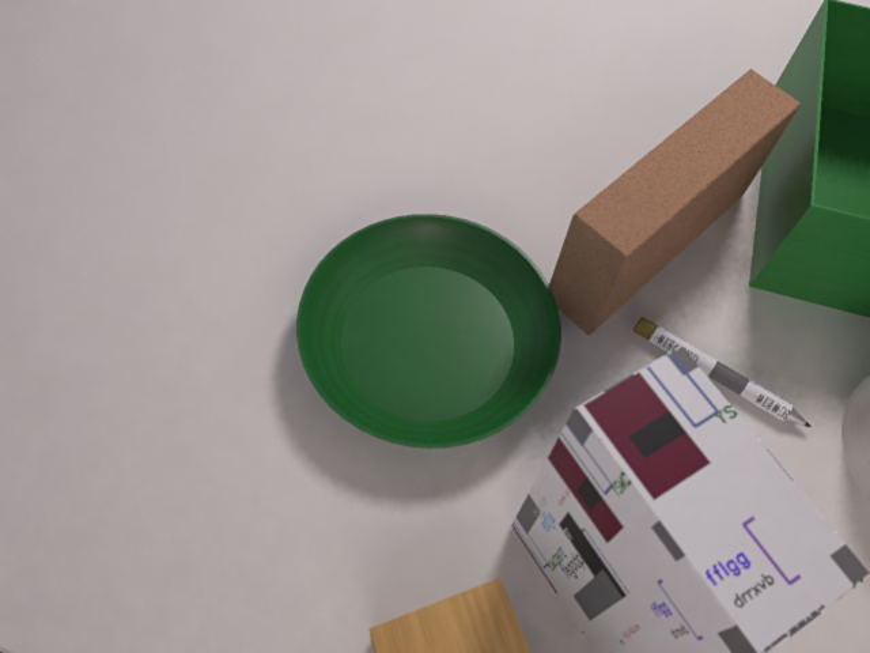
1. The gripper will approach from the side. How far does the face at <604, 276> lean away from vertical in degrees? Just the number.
0
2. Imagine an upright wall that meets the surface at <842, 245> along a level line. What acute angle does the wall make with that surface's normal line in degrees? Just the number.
90
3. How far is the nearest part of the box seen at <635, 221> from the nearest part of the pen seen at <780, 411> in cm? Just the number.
1.4
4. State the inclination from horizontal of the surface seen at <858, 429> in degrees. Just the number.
90
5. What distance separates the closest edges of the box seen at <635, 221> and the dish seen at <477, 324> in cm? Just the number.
0.4
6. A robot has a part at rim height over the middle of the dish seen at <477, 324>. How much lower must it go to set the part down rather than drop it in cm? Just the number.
2.2
